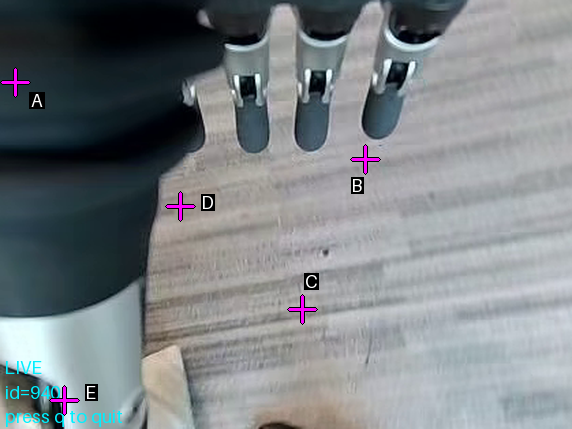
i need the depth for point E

about 2.5 inches

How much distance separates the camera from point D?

about 27.9 inches

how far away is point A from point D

about 27.0 inches

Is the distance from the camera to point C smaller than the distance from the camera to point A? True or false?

false

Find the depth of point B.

about 28.5 inches

